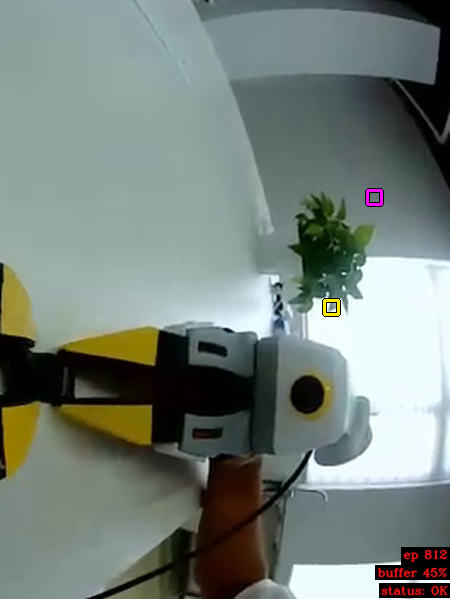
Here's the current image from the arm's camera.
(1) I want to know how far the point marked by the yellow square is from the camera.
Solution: 105.9 cm.
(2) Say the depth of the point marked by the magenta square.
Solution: 232.4 cm.
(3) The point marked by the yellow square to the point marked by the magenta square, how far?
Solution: 178.4 cm.
